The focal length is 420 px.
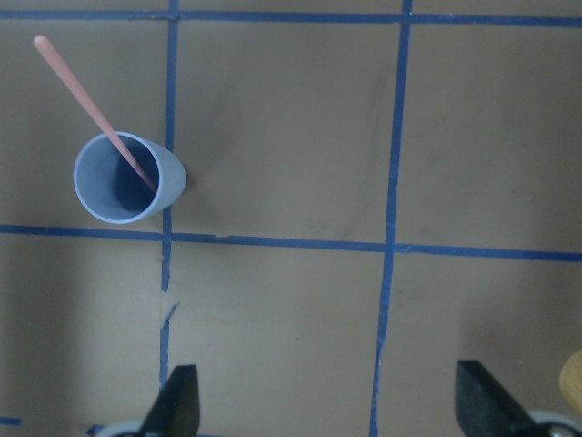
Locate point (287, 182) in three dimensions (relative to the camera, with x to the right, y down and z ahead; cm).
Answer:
(-0.5, -3.9, 45.5)

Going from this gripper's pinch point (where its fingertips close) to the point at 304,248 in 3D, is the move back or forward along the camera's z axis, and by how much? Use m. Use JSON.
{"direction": "forward", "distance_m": 0.301}

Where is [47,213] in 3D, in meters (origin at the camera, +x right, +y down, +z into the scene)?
(-0.279, -0.006, 0.480)

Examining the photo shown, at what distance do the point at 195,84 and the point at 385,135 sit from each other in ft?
0.682

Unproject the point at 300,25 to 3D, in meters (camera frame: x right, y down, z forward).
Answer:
(0.008, -0.199, 0.437)

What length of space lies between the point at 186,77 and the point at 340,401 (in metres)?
0.395

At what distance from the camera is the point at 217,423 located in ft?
1.611

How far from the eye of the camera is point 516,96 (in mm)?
429

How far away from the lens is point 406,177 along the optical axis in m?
0.445

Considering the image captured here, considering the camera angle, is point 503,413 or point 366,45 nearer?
point 503,413

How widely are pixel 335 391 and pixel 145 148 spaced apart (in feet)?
1.091

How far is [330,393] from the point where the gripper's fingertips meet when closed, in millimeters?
347

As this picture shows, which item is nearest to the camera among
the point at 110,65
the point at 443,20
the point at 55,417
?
the point at 443,20

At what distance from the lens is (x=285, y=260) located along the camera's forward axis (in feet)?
1.524

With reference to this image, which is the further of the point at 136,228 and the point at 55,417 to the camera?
the point at 55,417

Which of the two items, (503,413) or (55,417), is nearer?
(503,413)

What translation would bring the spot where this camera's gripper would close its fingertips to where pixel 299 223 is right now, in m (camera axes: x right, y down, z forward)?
(-0.004, -0.052, 0.299)

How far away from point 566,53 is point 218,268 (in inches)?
16.63

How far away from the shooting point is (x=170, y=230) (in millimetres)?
471

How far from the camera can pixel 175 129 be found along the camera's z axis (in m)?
0.458

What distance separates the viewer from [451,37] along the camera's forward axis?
1.403 ft

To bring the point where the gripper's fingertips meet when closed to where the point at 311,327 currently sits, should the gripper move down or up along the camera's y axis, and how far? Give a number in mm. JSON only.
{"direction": "down", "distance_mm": 63}

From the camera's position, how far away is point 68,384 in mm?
500

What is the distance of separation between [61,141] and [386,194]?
1.190ft

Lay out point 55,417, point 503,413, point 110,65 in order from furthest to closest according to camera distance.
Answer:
1. point 55,417
2. point 110,65
3. point 503,413

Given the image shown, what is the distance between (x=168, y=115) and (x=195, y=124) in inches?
1.24

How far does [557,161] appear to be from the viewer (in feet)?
1.419
